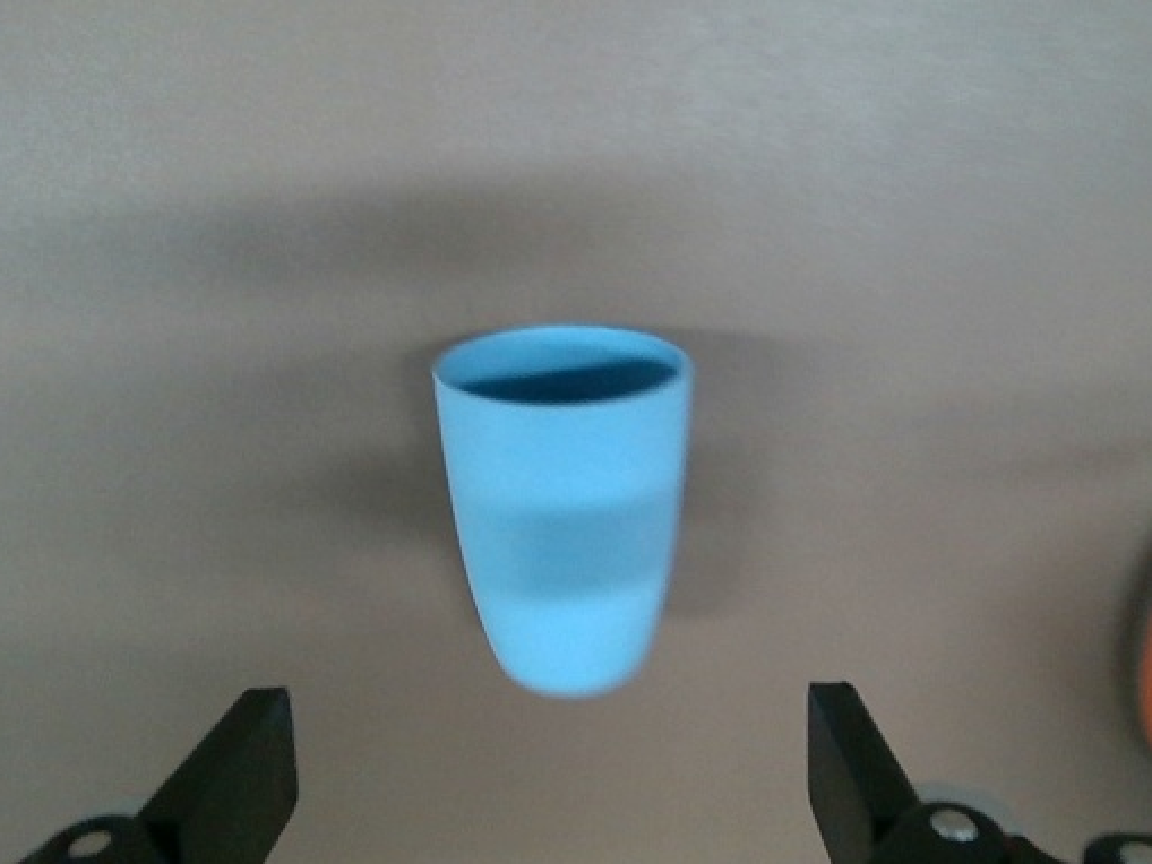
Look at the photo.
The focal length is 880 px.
> Before I pick it up, is the light-blue cup at x=562, y=419 wider than 5 in? Return a boolean.
False
> Next: overall length of the light-blue cup at x=562, y=419. (Unit: inches)
Approximately 4.5 in
